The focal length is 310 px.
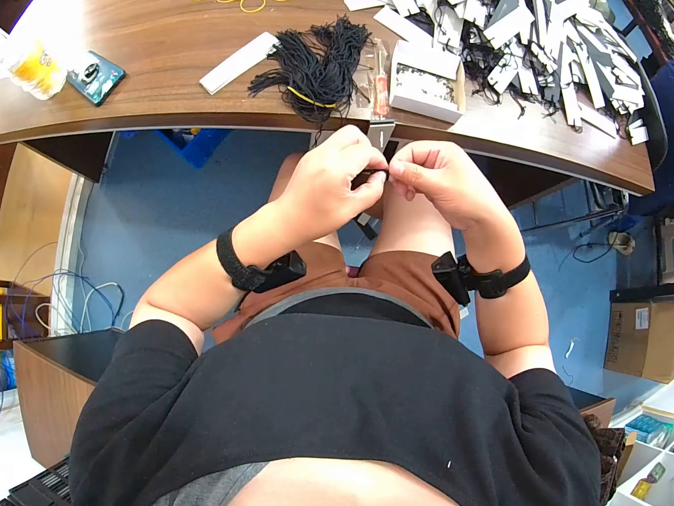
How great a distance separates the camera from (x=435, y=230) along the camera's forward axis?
540 mm

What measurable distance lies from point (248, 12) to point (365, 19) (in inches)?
7.56

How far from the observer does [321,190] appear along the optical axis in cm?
26.1

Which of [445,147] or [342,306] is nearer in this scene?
[445,147]

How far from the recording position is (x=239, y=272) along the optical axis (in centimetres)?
30.5

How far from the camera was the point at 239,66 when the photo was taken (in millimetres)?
360

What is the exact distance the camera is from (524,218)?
1138mm

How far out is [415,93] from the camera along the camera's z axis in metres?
0.372

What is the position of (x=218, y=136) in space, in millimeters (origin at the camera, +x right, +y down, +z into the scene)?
(-439, -427, 1040)

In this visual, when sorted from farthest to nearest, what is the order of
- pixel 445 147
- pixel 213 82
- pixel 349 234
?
pixel 349 234 → pixel 213 82 → pixel 445 147

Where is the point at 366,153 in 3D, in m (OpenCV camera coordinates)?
(0.027, -0.088, 0.268)

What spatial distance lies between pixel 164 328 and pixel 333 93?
1.087 feet

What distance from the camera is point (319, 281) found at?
0.529 m

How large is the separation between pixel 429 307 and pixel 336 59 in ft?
1.307

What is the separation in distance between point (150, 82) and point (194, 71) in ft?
0.249

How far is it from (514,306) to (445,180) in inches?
6.82

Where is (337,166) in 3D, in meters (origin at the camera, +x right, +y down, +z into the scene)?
(0.001, -0.073, 0.255)

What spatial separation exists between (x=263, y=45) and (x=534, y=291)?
0.481 meters

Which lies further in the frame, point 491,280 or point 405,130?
point 405,130

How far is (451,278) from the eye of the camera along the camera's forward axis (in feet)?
1.163

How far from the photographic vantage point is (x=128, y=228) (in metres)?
1.053

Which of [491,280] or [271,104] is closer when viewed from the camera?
[491,280]

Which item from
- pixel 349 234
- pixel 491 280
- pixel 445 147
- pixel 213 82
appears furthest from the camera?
pixel 349 234
